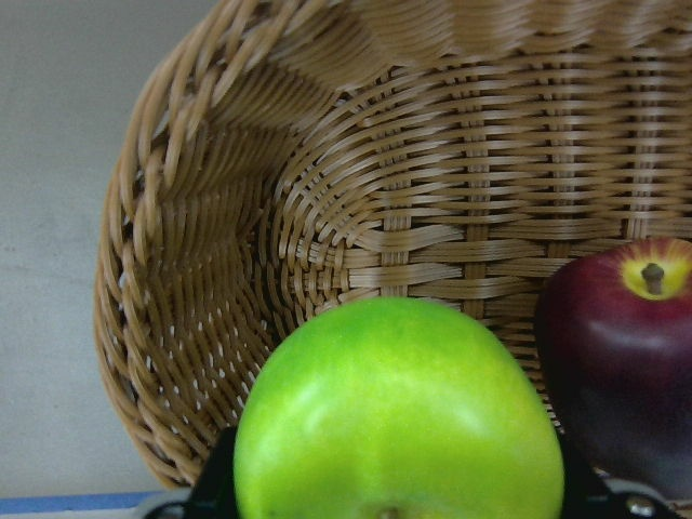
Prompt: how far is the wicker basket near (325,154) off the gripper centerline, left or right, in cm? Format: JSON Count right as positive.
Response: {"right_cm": -2.1}

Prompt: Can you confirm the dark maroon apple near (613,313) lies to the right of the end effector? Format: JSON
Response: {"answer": true}

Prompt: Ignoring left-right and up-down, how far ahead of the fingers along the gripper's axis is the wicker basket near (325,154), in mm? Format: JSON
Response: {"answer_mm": 47}

